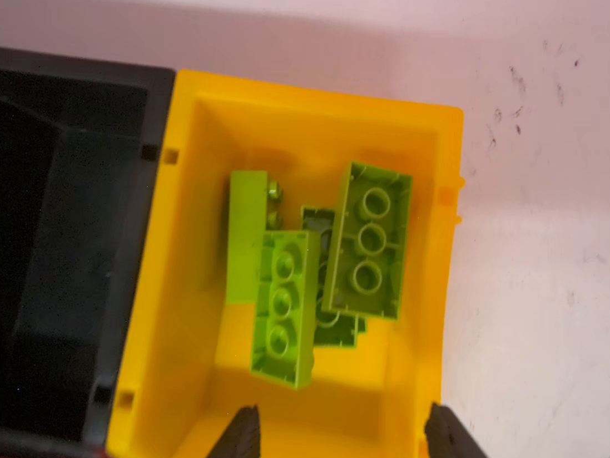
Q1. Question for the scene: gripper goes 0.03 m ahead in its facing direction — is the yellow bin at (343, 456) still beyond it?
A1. Yes.

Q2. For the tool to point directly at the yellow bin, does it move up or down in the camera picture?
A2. down

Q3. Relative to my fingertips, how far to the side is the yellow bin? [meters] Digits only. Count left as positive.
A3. 0.002

